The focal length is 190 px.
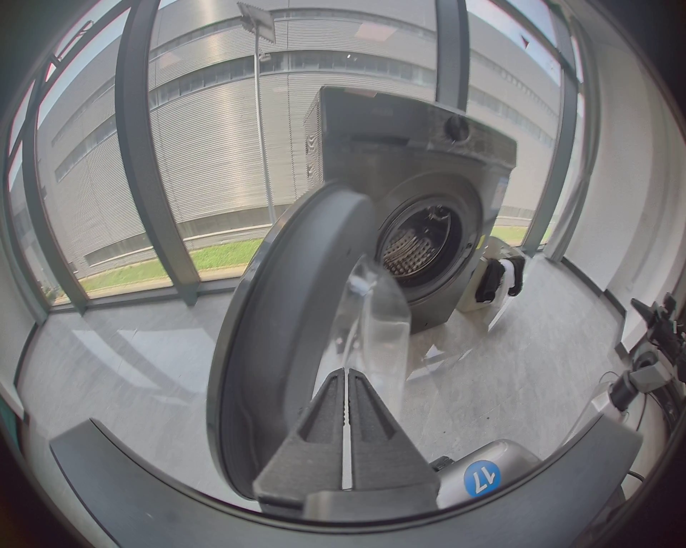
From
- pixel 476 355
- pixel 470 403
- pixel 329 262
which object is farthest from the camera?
pixel 476 355

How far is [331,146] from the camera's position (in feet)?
0.970

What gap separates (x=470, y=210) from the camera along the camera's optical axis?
1.533 feet

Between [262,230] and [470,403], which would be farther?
[262,230]

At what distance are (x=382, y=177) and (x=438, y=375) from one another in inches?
30.24

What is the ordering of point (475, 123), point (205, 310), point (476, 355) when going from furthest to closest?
point (205, 310)
point (476, 355)
point (475, 123)

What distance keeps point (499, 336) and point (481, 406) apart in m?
0.426

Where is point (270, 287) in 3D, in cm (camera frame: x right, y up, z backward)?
(-3.9, -0.7, -9.8)

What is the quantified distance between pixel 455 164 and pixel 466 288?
2.273 ft

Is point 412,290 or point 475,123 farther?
point 412,290

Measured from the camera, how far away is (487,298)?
73.0 centimetres

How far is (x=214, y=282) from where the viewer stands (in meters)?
1.040

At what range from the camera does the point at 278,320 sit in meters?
0.096

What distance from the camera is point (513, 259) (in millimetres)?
741

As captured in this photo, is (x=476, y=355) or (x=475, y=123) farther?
(x=476, y=355)

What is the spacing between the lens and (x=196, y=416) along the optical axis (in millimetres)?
489

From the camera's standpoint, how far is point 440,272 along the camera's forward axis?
0.614 metres

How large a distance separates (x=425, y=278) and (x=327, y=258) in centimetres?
59.7

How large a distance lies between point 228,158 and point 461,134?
0.913 m

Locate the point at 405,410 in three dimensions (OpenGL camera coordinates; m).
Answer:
(0.233, -0.504, -0.567)

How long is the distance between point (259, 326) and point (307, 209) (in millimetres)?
88

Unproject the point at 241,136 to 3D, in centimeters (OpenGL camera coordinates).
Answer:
(-45.0, 62.0, -65.3)

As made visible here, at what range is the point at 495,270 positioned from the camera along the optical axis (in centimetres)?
68.0
